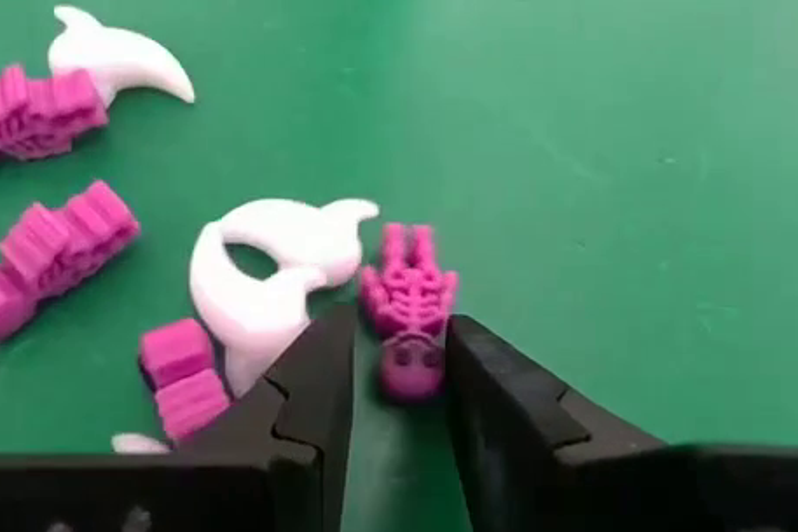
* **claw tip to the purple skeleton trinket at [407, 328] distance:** 0.7 cm
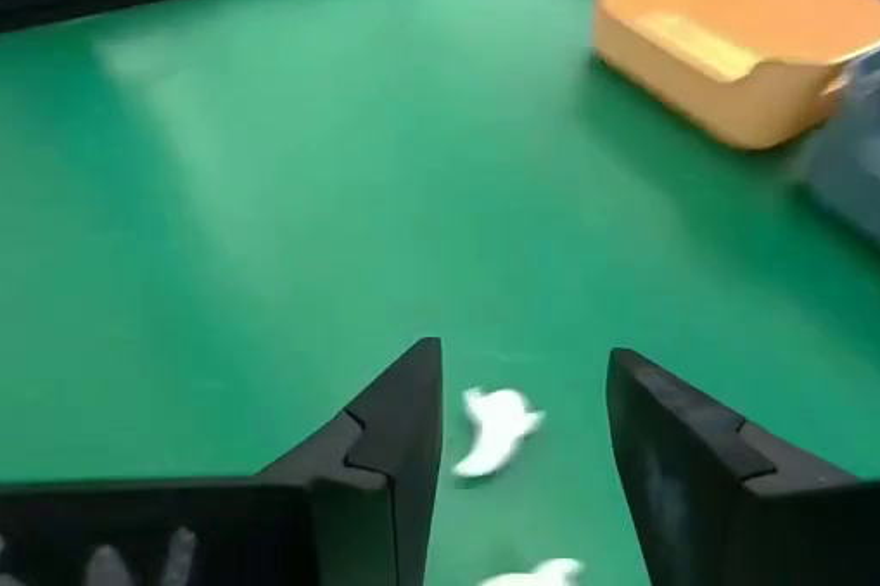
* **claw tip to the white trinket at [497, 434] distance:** 8.6 cm
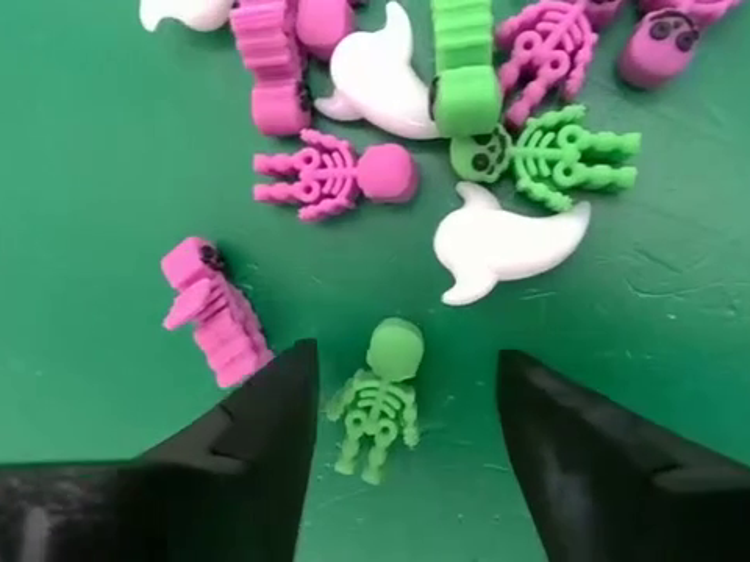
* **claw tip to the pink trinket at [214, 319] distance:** 4.8 cm
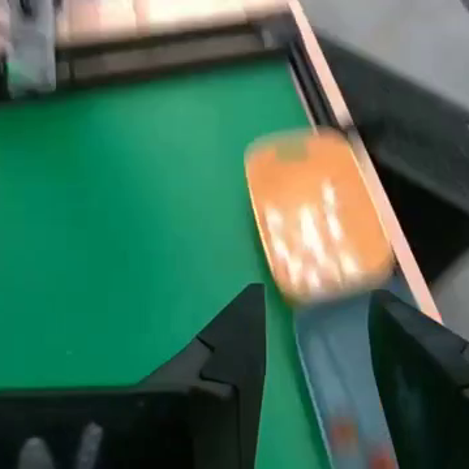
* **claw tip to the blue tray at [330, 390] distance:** 26.8 cm
